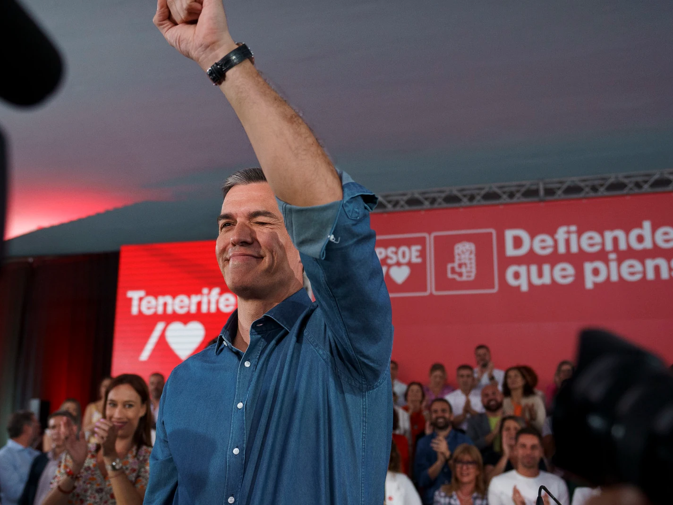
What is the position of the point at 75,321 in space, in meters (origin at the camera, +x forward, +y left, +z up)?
(10.92, 4.20, -1.11)

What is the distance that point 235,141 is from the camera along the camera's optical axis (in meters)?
7.19

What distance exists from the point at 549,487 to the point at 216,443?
339 cm

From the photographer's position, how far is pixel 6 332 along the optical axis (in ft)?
36.5

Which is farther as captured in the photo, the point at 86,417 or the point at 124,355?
the point at 124,355

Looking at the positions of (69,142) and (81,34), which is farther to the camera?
(69,142)

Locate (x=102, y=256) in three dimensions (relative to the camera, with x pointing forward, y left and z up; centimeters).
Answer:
(1088, 374, -7)

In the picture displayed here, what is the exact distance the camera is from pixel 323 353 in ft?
3.97

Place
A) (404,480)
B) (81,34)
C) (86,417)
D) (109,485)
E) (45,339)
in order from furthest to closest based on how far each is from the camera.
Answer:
(45,339)
(86,417)
(81,34)
(404,480)
(109,485)

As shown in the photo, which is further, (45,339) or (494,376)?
(45,339)

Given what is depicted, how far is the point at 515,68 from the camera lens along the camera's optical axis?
573 centimetres

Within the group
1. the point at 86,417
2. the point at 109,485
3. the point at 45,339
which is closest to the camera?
the point at 109,485

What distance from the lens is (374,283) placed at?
3.19 feet

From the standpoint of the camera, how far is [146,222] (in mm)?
9632

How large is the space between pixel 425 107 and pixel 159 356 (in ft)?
14.5

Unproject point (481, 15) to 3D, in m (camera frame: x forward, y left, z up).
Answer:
(5.06, -1.07, 1.74)

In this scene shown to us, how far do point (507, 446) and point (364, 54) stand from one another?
10.4 ft

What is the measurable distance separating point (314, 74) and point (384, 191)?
2.84 m

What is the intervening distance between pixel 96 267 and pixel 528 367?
752cm

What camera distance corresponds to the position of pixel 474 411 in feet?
19.0

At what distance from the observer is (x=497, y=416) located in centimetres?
556

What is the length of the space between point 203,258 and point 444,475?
15.7ft

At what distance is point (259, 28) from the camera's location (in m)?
5.26
